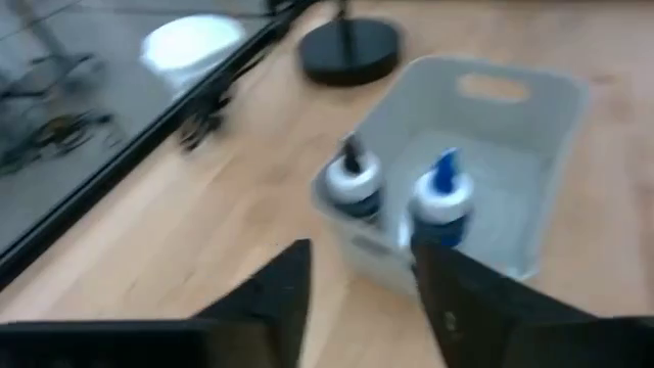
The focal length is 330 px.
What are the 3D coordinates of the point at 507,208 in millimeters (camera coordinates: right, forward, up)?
(151, 280, -17)

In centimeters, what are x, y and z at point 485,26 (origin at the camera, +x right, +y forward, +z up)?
(23.5, 49.4, 24.3)

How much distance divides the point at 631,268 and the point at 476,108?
174mm

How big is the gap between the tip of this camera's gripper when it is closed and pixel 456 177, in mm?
93

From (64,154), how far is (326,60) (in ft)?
6.767

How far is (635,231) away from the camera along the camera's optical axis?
0.250 m

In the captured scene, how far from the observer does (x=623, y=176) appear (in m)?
0.283

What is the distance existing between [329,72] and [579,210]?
30.9cm

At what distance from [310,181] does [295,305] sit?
10.30 inches

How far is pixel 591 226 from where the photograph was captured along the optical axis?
25.8 centimetres

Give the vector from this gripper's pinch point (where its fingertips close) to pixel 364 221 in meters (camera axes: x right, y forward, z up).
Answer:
(0.012, 0.100, -0.002)

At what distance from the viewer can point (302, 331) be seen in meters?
0.090

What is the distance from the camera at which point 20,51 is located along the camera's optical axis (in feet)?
7.189

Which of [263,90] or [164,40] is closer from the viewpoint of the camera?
[263,90]

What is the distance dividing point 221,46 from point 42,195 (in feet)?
4.251

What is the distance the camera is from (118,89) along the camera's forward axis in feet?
7.622

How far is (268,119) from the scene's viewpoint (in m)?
0.420

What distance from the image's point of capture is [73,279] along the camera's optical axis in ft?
0.989

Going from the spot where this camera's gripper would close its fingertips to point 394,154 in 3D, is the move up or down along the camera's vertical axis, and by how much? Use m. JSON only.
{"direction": "up", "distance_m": 0.052}

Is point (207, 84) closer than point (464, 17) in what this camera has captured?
Yes

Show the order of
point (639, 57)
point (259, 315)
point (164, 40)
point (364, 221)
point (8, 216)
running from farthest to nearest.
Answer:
point (8, 216) → point (164, 40) → point (639, 57) → point (364, 221) → point (259, 315)

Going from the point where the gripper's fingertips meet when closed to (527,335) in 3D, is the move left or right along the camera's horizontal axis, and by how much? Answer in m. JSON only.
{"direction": "right", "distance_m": 0.023}

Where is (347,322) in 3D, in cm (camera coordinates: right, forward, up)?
(1.3, 24.0, -9.8)

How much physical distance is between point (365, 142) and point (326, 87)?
200 mm

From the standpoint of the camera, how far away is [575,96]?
0.836 ft

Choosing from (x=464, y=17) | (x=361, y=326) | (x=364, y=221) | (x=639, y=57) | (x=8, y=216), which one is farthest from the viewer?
(x=8, y=216)
